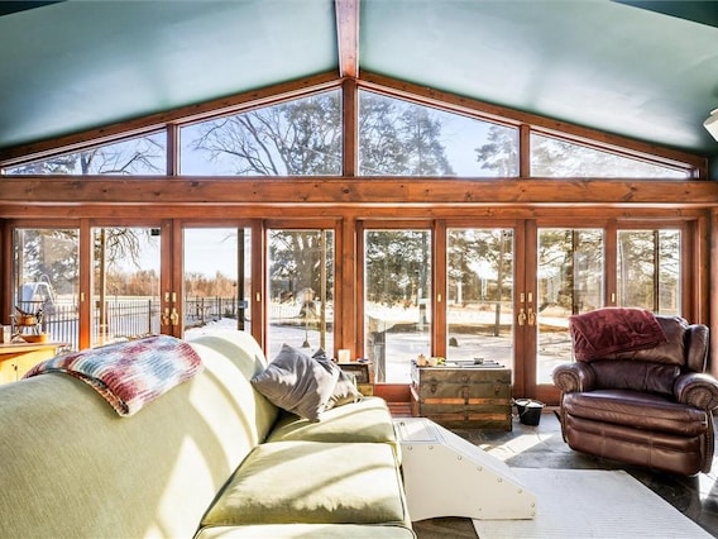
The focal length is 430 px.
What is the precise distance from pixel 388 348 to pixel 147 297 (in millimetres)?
2644

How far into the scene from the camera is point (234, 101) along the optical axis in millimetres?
4419

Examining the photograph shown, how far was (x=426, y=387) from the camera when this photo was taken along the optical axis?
3894 millimetres

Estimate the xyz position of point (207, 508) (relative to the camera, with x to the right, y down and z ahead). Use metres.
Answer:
(-0.55, 0.86, 1.55)

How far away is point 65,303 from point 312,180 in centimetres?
298

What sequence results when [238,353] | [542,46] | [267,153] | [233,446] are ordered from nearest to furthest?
[233,446]
[238,353]
[542,46]
[267,153]

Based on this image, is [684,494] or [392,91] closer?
[684,494]

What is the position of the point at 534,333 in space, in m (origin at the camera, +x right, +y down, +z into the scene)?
(1.87, 0.68, 4.53)

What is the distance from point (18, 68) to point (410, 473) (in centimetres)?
375

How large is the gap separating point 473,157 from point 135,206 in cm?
356

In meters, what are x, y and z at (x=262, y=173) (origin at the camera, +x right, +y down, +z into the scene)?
(-0.97, -0.96, 4.31)

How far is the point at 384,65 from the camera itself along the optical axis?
4143 mm

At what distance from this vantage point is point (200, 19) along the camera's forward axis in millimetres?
2944

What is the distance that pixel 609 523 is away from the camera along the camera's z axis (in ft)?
7.61

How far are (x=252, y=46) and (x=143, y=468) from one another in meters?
3.29

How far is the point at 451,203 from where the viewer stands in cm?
409

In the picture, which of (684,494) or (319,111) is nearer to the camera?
(684,494)

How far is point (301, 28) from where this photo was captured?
3437 millimetres

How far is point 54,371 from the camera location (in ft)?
4.40

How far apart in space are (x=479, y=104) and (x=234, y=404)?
3805 millimetres

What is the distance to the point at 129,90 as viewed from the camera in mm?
3715

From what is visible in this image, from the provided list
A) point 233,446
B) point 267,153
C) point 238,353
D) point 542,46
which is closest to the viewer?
point 233,446

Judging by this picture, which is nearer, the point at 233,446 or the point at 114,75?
the point at 233,446
